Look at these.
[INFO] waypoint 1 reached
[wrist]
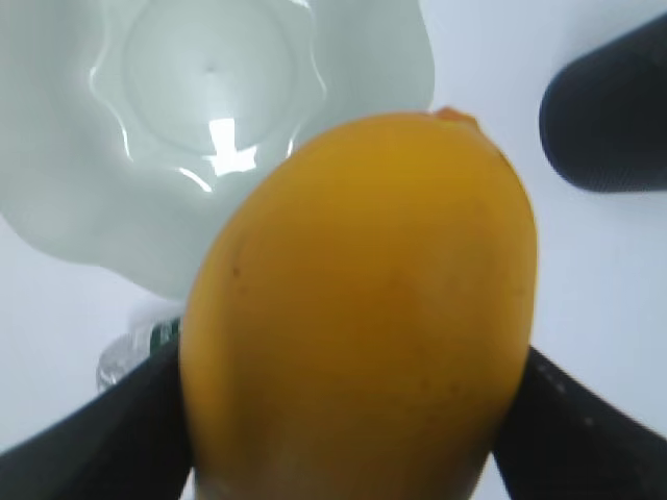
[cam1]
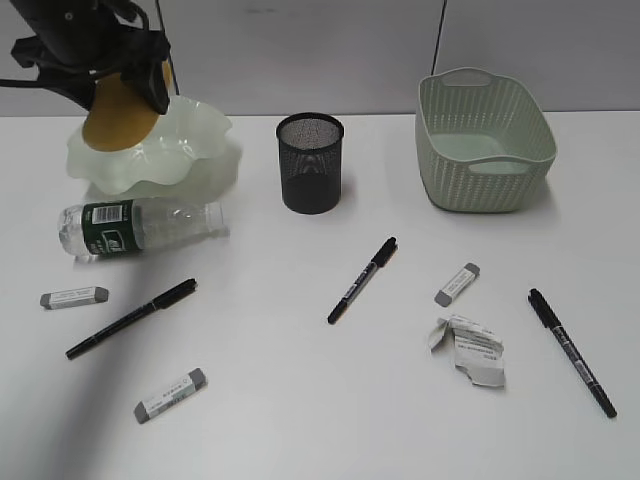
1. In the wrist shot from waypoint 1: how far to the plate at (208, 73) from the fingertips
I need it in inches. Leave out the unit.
8.0
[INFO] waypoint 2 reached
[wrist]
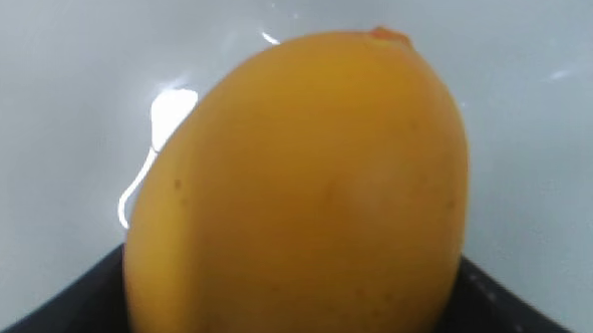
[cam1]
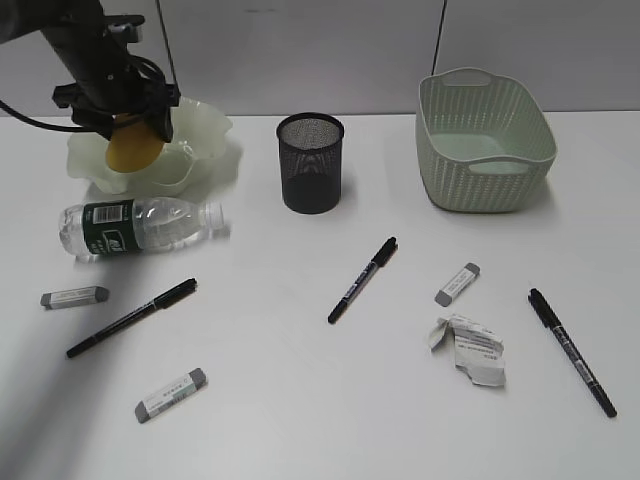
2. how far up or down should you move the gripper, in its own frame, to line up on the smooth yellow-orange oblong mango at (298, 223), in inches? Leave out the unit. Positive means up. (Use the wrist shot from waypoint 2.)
1.5
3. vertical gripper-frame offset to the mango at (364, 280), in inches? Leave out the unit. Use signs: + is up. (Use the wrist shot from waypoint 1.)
1.6
